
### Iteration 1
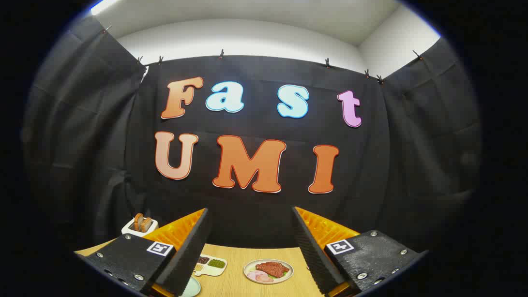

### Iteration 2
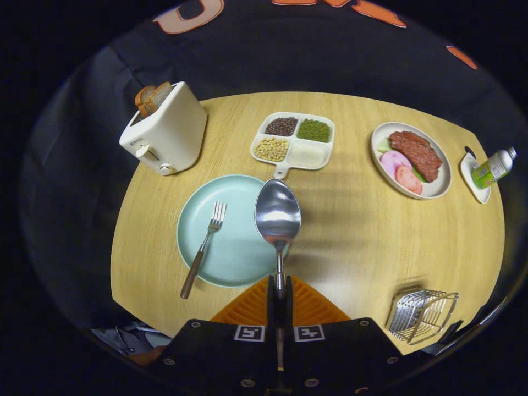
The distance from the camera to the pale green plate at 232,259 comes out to 28.5 cm.
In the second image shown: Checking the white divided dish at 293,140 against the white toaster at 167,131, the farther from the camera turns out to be the white divided dish.
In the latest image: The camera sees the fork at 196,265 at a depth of 25.9 cm.
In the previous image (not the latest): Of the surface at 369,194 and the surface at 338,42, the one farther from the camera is the surface at 338,42.
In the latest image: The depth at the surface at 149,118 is 25.1 cm.
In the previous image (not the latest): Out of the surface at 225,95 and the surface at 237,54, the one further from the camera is the surface at 237,54.
